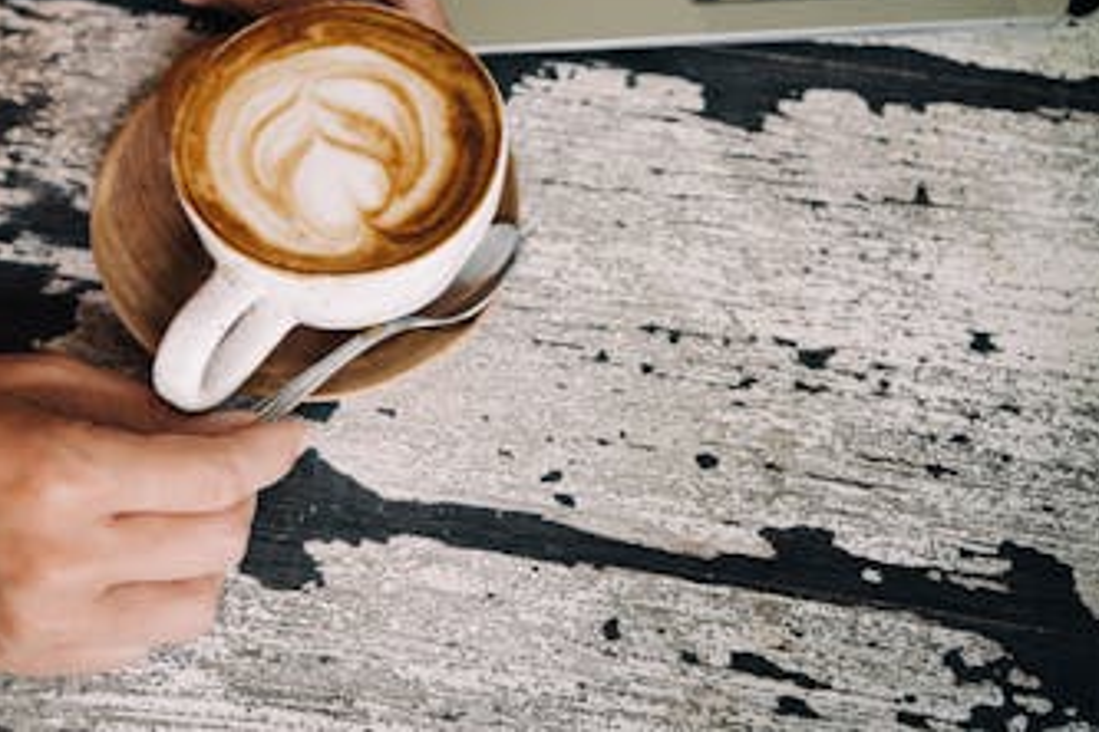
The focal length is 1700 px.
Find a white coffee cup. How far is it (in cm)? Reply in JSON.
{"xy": [325, 183], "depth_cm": 51.8}
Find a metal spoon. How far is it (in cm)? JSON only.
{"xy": [433, 314], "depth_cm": 54.2}
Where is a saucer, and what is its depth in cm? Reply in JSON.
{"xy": [183, 265], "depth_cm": 55.5}
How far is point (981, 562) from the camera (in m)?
0.529
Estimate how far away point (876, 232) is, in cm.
57.3
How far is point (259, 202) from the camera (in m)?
0.511
